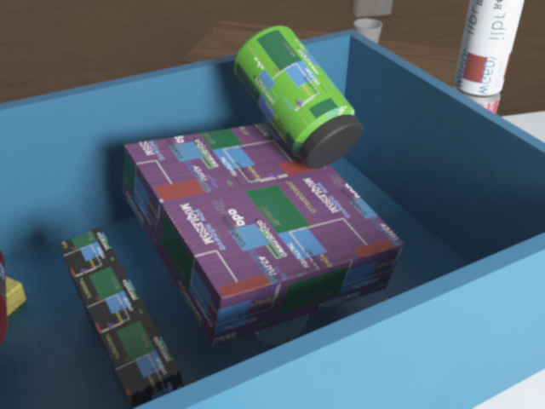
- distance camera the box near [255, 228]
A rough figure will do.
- 55 cm
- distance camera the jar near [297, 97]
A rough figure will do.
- 60 cm
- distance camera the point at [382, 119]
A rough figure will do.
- 76 cm
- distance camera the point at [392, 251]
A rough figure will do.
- 57 cm
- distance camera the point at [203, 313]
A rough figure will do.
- 52 cm
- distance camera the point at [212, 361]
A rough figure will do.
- 58 cm
